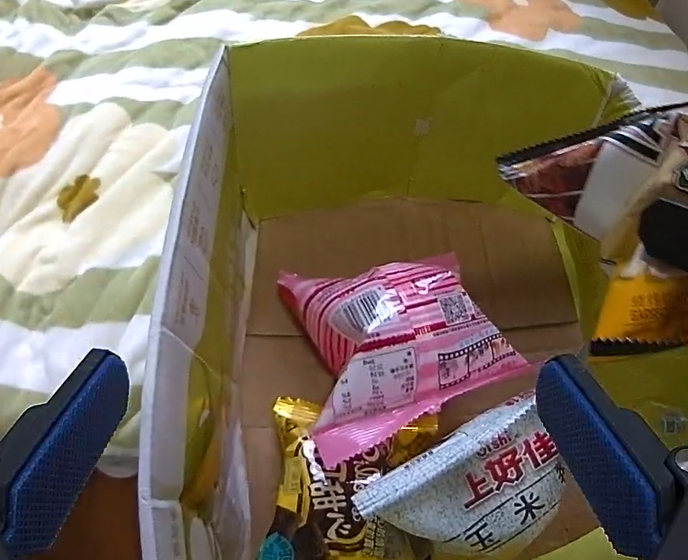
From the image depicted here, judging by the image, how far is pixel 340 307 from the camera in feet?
0.800

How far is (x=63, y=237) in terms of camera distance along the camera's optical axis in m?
0.485

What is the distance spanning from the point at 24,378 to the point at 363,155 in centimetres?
39.1

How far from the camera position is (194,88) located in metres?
0.604

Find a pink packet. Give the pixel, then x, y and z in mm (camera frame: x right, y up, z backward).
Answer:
(398, 335), at (25, -25, -220)

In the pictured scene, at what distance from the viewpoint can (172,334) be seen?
0.165 meters

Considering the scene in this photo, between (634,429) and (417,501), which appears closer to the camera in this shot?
(634,429)

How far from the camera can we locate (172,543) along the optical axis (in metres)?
0.138

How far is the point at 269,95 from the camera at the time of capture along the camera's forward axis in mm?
247

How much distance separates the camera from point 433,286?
234 millimetres

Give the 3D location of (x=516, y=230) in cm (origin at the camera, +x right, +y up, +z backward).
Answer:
(12.4, 3.3, -33.3)

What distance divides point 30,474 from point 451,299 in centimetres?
19.7

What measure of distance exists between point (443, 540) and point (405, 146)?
0.228 metres

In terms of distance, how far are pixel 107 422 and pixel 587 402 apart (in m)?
0.103

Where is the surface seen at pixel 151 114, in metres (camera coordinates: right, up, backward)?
(-0.253, 0.211, -0.575)

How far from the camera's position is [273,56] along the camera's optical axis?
0.232 meters

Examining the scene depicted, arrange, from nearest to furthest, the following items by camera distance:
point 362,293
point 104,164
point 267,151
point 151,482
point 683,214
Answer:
point 683,214 < point 151,482 < point 362,293 < point 267,151 < point 104,164

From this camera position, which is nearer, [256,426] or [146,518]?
[146,518]

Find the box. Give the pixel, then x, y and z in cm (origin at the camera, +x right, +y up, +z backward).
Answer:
(193, 288), at (-6.0, -0.4, -18.9)
